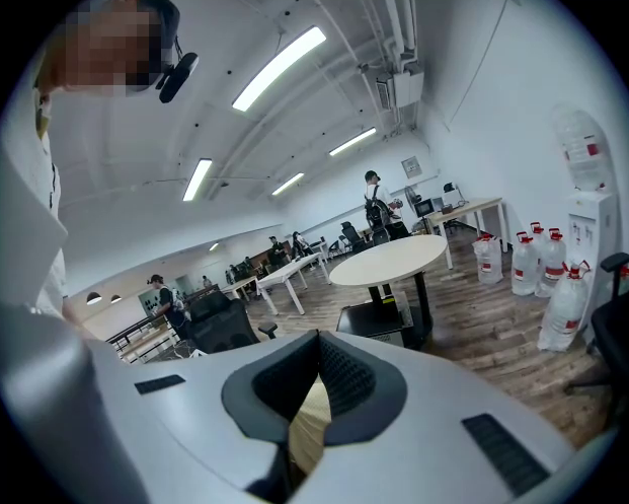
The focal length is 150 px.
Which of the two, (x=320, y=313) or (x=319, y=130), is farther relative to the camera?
(x=319, y=130)

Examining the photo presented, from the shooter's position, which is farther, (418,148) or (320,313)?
(418,148)

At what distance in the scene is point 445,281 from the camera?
174.0 centimetres

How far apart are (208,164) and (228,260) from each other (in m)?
5.041

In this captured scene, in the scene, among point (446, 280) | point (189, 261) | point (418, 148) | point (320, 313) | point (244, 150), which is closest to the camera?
point (446, 280)

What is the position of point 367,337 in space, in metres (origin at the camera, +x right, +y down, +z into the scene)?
(0.336, 0.544, 0.863)

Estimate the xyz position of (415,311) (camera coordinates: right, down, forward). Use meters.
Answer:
(1.171, 0.689, 1.490)

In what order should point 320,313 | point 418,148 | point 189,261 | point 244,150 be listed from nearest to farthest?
point 320,313, point 244,150, point 418,148, point 189,261

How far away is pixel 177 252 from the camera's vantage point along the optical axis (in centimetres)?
337.6

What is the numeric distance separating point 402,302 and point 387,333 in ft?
2.310

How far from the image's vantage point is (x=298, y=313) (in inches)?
111.88

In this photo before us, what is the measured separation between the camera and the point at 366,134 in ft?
10.726

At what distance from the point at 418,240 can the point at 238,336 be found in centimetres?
185.6

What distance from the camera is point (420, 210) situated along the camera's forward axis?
97.64 inches

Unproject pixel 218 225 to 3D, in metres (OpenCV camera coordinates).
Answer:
(-3.174, -0.878, 4.503)

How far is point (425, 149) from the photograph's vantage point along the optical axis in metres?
3.861

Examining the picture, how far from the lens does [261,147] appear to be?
11.298 feet

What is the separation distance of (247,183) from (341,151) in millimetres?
3510

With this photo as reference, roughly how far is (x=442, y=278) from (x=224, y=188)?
608.3 centimetres

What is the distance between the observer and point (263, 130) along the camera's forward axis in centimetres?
281.2

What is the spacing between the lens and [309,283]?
4.512 meters

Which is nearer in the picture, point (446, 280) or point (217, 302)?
point (217, 302)

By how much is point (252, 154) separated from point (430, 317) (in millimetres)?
4944
